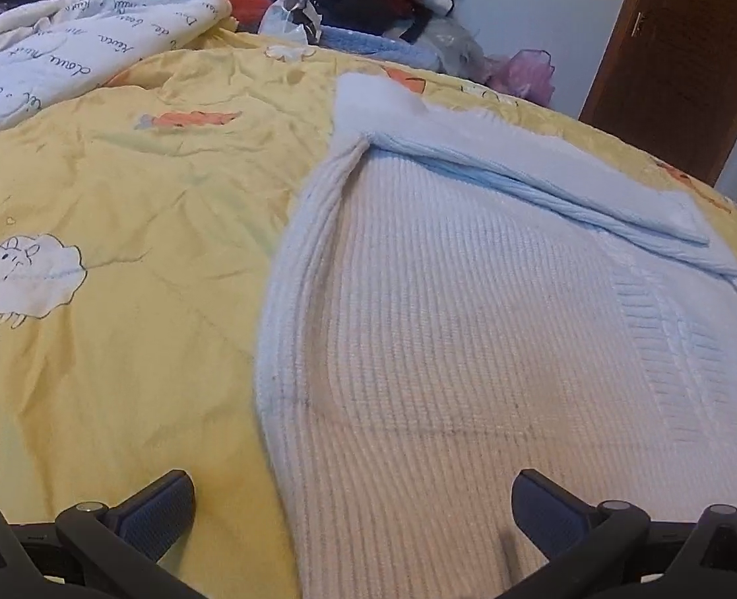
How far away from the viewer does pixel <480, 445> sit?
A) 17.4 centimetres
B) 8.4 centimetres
A)
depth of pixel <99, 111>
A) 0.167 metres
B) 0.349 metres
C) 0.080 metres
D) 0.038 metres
B)
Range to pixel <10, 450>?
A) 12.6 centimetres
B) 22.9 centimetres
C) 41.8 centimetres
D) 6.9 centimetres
A)
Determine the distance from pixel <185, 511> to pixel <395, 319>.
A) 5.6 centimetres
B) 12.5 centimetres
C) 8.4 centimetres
B)
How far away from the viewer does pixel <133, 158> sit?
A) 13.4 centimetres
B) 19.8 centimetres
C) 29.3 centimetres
C)
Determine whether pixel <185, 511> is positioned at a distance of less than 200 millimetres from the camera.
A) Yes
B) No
A)
